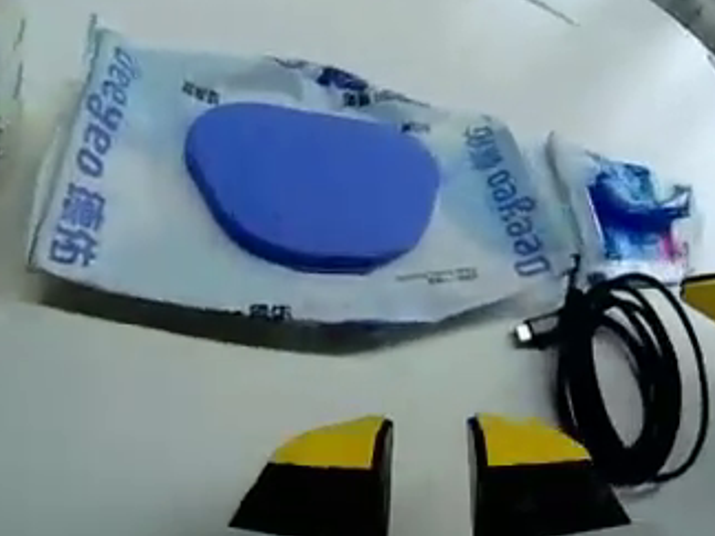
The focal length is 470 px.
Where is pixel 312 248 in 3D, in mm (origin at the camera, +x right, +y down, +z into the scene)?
(-16, -7, 162)

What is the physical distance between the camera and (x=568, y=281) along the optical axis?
21.1 centimetres

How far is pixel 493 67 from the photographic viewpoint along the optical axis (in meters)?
0.304

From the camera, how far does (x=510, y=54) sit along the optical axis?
1.077 ft

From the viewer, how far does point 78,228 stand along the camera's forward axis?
0.128m

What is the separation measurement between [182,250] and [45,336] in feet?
0.184

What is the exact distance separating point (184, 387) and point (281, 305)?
4.1 centimetres

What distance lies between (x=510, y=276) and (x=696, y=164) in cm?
40.8

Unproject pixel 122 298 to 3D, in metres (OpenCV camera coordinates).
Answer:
(-0.077, 0.012, 0.139)

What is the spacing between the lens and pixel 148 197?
6.00 inches

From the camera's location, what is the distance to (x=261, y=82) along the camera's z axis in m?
0.193

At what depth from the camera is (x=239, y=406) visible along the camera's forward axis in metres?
0.140

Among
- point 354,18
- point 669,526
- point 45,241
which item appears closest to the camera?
point 45,241

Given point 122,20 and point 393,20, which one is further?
point 393,20

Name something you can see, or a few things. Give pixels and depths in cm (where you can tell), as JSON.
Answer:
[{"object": "wipes pack", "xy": [296, 190], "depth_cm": 17.0}, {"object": "table", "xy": [43, 420]}, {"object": "cable", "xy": [627, 373]}]

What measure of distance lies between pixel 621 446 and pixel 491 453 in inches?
5.36

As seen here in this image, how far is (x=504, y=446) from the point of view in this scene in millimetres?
83

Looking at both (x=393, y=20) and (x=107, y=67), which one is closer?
(x=107, y=67)
